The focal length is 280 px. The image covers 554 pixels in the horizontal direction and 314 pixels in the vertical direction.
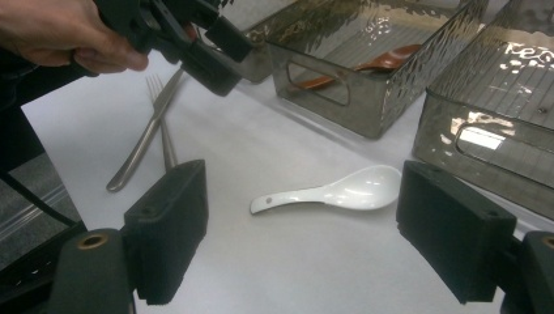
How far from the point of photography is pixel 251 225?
25.4 cm

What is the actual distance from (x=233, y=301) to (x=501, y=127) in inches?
9.07

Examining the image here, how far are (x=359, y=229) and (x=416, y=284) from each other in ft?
0.181

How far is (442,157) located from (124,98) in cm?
42.2

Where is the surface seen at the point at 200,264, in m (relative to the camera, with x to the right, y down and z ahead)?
(-0.063, 0.089, 0.237)

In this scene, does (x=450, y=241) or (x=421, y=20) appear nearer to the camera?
(x=450, y=241)

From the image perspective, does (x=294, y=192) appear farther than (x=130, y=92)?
No

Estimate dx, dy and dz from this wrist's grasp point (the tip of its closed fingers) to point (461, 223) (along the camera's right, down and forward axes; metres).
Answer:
(0.038, 0.008, -0.042)

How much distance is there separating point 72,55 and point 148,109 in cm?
16.4

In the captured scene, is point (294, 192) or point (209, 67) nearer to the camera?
point (209, 67)

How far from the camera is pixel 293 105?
35.4 centimetres

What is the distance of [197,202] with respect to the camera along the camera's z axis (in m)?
0.092

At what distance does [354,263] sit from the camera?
21.8cm

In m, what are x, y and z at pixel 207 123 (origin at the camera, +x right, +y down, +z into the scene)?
(-0.086, -0.044, 0.357)

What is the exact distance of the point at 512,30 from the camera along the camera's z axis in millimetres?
362

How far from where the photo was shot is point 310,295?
20.9 cm

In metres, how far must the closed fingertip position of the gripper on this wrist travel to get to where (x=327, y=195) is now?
0.144

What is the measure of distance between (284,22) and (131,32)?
241mm

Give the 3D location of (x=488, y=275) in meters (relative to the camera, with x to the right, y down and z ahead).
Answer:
(0.051, 0.028, 0.068)

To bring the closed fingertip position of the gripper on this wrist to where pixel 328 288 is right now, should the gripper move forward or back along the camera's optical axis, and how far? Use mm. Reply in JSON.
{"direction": "forward", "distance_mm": 97}

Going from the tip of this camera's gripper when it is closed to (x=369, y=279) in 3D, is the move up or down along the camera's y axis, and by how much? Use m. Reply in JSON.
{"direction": "down", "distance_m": 0.081}

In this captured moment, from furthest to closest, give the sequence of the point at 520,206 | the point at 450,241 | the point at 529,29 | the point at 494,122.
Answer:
the point at 529,29
the point at 520,206
the point at 494,122
the point at 450,241

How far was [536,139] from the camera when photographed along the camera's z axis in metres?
0.184

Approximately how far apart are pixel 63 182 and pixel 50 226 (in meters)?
1.085

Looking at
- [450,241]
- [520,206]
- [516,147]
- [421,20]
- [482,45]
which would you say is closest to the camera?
[450,241]

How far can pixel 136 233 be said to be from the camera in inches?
2.65

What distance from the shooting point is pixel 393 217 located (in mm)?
238
